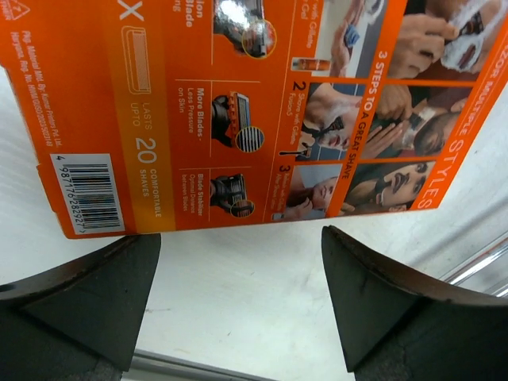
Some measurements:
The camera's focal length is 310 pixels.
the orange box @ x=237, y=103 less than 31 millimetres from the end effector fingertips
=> Nope
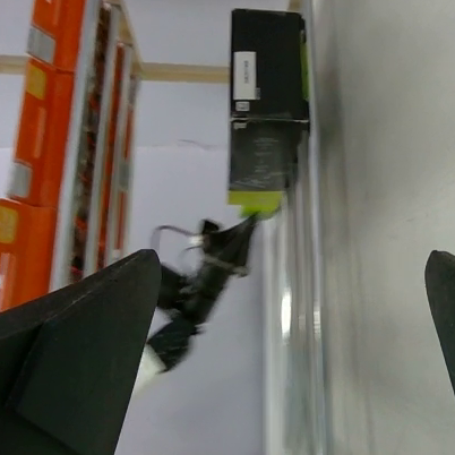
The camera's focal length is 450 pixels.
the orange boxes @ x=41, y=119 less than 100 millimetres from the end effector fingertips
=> Nope
